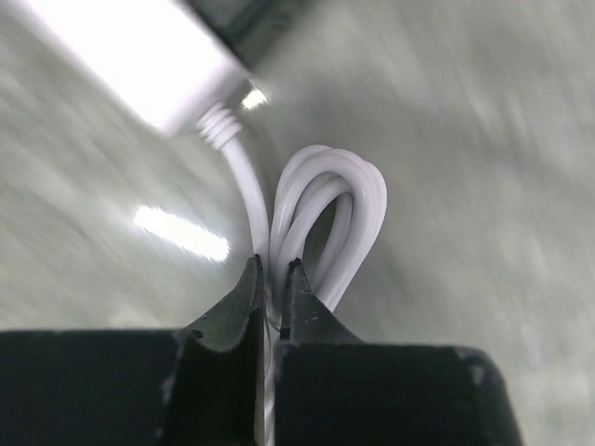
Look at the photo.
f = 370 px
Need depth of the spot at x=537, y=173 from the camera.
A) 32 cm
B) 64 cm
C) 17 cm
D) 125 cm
C) 17 cm
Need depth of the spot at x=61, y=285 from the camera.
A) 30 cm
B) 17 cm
B) 17 cm
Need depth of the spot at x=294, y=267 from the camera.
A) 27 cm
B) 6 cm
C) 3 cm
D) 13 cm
D) 13 cm
